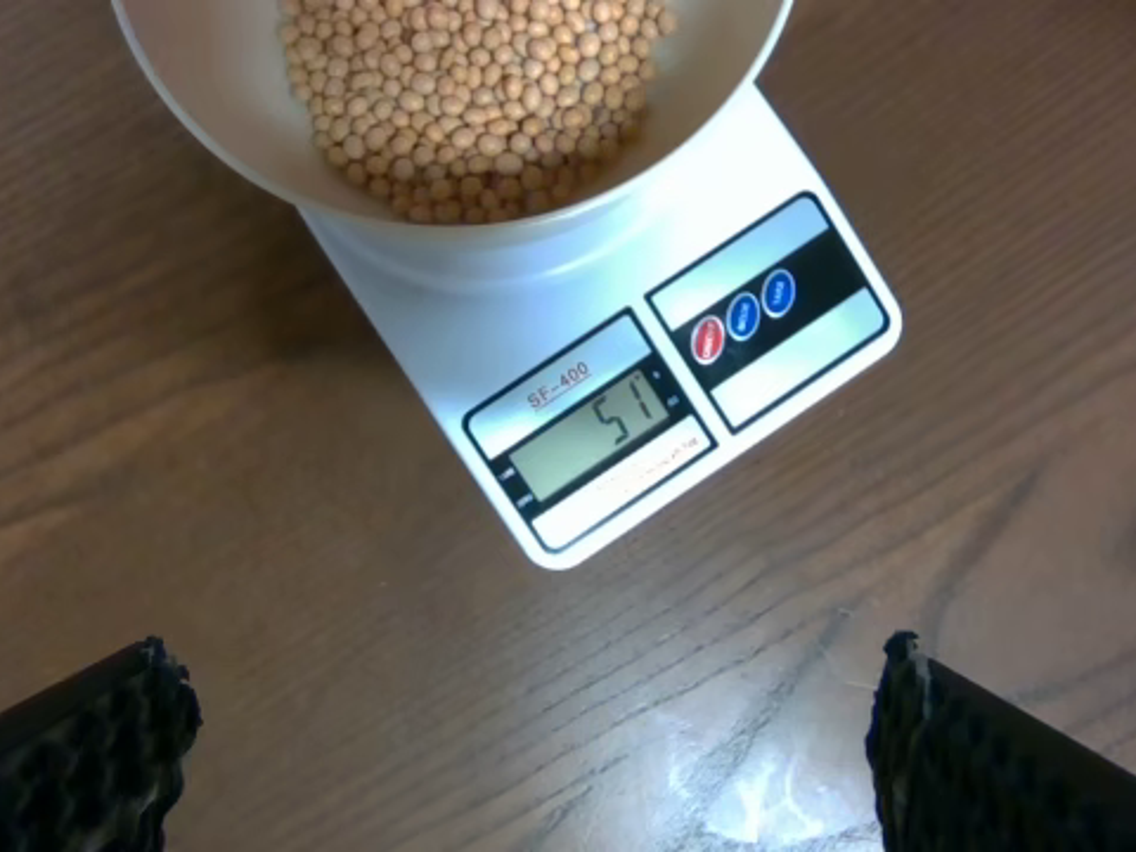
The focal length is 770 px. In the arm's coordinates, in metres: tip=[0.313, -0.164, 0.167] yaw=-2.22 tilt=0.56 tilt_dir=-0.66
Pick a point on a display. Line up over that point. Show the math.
Display: pixel (618, 415)
Where the gripper would land: (529, 577)
Gap right in the image: about 0.029 m
Gap up in the image: about 0.055 m
Image right, in the arm's axes = (cos(yaw), sin(yaw)) = (cos(-2.22), sin(-2.22)) = (-0.605, -0.797)
Image up, in the arm's axes = (-sin(yaw), cos(yaw)) = (0.797, -0.605)
Move = gap right * image right + gap up * image up = 0.029 * (-0.605, -0.797) + 0.055 * (0.797, -0.605) = (0.026, -0.056) m
Target = tip + move = (0.313, -0.164) + (0.026, -0.056) = (0.339, -0.220) m
Distance to move = sqrt(0.026^2 + (-0.056)^2) = 0.062 m
Lined up to begin with (within 0.02 m)? 0.062 >= 0.02, so no
